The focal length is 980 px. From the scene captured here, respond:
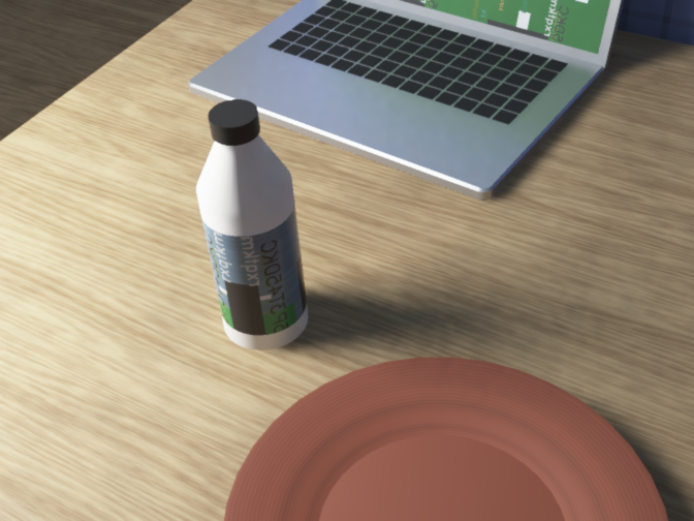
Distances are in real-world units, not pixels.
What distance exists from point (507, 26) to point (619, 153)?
7.54 inches

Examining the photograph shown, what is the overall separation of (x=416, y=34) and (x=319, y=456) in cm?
50.0

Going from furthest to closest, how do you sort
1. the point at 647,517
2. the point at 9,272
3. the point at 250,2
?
the point at 250,2, the point at 9,272, the point at 647,517

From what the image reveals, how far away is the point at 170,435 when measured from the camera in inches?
24.62

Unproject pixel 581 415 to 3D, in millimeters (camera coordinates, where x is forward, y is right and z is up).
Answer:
(599, 143, -94)

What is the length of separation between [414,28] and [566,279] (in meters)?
0.36

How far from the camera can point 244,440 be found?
619 millimetres

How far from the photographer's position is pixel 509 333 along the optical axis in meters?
0.68

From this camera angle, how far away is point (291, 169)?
82.7 centimetres

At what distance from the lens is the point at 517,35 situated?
93.1 centimetres

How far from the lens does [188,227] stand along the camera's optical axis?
0.78m

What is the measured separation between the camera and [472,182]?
780mm

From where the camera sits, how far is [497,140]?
820 millimetres

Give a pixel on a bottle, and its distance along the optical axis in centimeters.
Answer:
[251, 232], 60.4 centimeters

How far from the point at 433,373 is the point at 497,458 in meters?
0.07

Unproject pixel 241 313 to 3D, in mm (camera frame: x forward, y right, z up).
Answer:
(654, -71, -36)

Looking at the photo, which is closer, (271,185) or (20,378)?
(271,185)

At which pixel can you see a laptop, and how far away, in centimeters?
(423,80), 89.3 centimeters

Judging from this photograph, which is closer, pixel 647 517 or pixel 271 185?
pixel 647 517
